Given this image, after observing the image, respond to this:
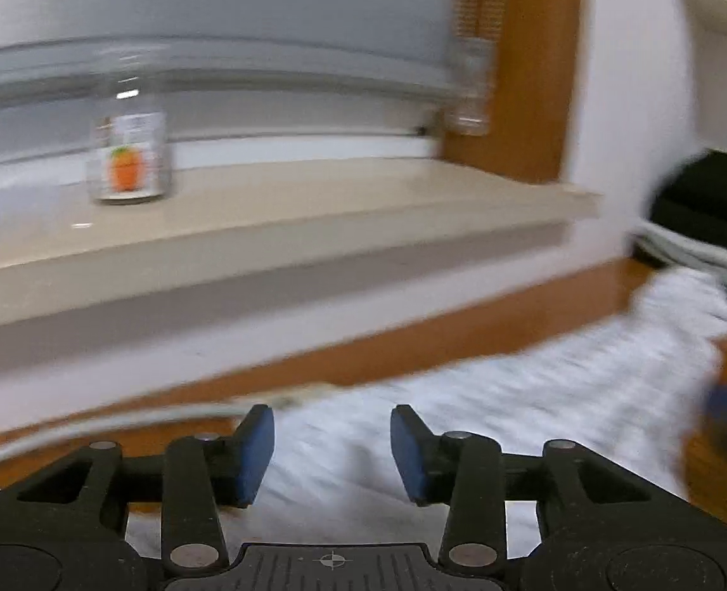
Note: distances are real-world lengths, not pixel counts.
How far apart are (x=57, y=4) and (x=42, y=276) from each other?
167mm

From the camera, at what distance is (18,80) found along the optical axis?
0.19 metres

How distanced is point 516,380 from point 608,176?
1.213 feet

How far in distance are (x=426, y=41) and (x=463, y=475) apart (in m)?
0.38

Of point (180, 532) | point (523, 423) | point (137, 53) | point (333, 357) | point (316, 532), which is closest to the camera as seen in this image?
point (180, 532)

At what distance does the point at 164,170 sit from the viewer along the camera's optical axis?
239 millimetres

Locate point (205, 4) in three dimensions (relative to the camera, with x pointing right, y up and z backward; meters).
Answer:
(-0.097, 0.184, -0.248)

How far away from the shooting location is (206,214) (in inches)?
8.84

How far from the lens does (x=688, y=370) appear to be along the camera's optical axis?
34.0 cm

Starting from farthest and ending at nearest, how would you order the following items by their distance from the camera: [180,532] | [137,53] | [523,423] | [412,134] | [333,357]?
1. [412,134]
2. [333,357]
3. [523,423]
4. [137,53]
5. [180,532]

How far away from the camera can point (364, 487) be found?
0.669 feet

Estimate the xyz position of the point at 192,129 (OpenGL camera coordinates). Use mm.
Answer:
(-118, 116, -302)

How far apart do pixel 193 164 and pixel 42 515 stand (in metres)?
0.30

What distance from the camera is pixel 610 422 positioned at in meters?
0.27

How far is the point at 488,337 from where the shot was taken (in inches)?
14.74

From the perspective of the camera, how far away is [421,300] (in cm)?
38.3

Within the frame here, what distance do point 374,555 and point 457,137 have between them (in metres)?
0.42

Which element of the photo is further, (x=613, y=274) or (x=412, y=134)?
(x=613, y=274)

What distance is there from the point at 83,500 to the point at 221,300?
210 millimetres

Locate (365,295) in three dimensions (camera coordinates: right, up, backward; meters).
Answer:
(0.001, 0.000, -0.343)

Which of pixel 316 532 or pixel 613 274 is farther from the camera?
pixel 613 274

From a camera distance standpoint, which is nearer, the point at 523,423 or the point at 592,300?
the point at 523,423

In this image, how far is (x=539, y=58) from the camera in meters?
0.35
